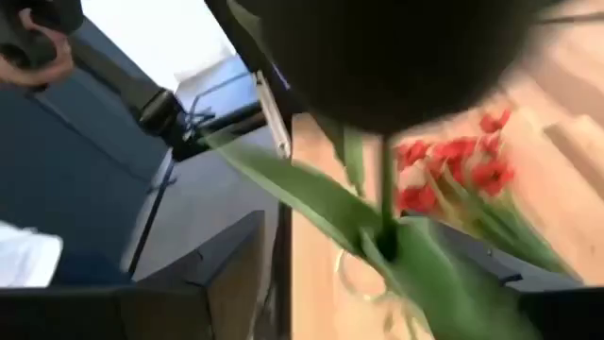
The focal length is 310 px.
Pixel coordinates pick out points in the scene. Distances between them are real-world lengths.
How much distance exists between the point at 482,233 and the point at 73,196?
2017 millimetres

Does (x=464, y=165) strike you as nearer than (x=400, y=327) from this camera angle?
No

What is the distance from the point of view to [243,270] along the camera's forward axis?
0.259 ft

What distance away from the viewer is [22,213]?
1.439m

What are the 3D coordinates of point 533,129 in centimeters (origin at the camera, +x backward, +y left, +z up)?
(-34.6, -25.8, 4.6)

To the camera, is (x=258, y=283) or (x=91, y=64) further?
(x=91, y=64)

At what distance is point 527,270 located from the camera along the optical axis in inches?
2.52

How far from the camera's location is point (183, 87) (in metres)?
3.307

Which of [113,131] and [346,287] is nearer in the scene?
[346,287]

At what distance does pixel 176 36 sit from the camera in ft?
9.639

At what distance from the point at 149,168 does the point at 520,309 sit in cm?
253.4

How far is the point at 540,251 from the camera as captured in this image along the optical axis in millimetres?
262

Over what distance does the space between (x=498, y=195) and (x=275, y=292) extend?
0.263m

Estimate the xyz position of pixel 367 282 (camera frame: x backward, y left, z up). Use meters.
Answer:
(-0.320, -0.063, -0.117)

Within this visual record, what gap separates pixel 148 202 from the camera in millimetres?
2145

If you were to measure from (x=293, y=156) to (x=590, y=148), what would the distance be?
1.207 feet

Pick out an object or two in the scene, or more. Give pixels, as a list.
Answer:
- dark bloom (396, 57)

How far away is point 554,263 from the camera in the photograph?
0.831ft
